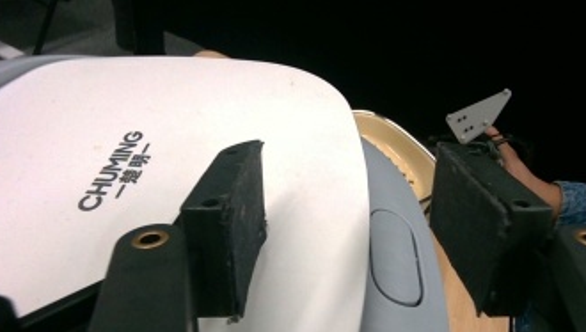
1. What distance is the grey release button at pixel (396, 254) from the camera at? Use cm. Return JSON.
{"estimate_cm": 13.8}
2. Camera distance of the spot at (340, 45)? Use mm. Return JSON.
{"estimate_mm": 1097}
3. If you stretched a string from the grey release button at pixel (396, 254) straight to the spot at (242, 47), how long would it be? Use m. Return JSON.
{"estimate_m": 1.322}
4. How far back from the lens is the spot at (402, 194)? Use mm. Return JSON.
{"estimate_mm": 169}
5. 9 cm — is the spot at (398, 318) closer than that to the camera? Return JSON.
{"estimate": false}
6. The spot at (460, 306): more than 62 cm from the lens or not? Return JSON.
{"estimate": false}
